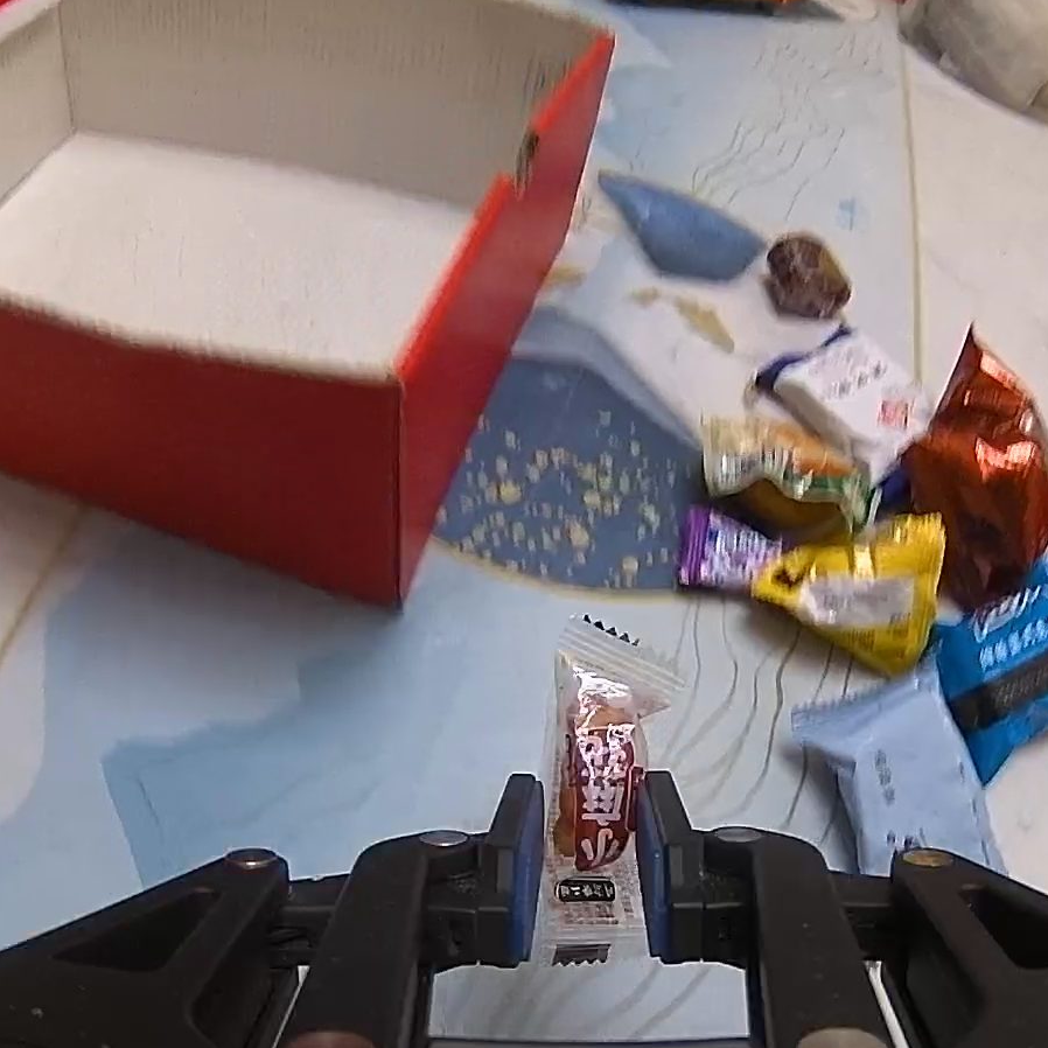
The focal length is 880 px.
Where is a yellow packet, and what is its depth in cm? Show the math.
Location: (872, 592)
Edges: (827, 637), (901, 515)
Apparent size = sqrt((901 - 827)^2 + (637 - 515)^2) = 143 px
Real size: about 4.7 cm
Distance = focal length * real size / apparent size = 880 * 4.7 / 143 = 28.9 cm
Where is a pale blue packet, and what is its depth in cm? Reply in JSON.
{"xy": [910, 787], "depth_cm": 25.2}
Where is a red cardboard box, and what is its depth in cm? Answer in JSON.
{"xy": [190, 244], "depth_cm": 32.9}
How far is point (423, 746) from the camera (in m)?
0.250
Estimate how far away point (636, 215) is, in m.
0.394
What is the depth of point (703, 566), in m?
0.287
